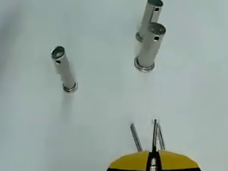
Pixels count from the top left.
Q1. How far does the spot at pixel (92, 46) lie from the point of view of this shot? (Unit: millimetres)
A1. 221 millimetres

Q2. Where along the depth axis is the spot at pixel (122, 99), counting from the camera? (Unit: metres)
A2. 0.19 metres

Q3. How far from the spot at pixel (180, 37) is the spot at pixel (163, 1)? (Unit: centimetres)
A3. 10 centimetres

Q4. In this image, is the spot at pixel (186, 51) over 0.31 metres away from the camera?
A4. no

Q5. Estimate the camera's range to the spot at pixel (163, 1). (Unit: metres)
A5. 0.29 metres

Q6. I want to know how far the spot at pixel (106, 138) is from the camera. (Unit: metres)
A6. 0.17 metres

